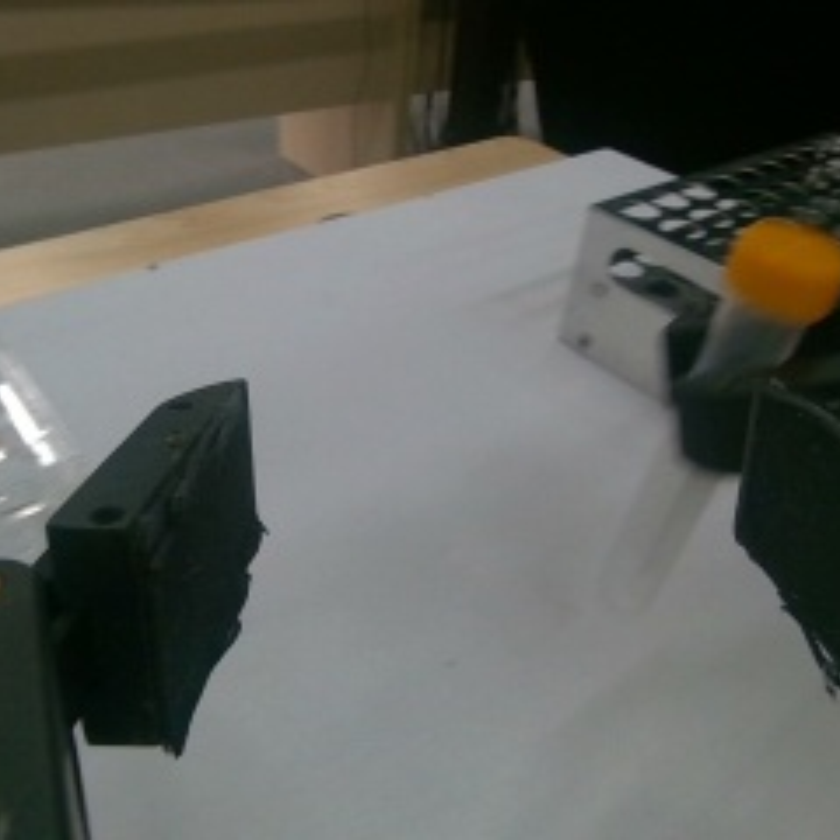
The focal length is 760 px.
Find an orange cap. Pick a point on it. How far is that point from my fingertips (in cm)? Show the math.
Where the fingertips would meet: at (486, 433), depth: about 11.2 cm
Orange cap: at (789, 264), depth: about 14.0 cm
Ahead = object depth - fingertip depth = 14.0 - 11.2 = 2.8 cm
Right of the fingertips: about 5.8 cm
Down from the fingertips: about -3.1 cm
Total distance = sqrt(ahead^2 + right^2 + down^2) = sqrt(2.8^2 + 5.8^2 + (-3.1)^2) = 7.1 cm
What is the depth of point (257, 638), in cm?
24.2
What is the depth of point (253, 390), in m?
0.342
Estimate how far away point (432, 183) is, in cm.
59.0
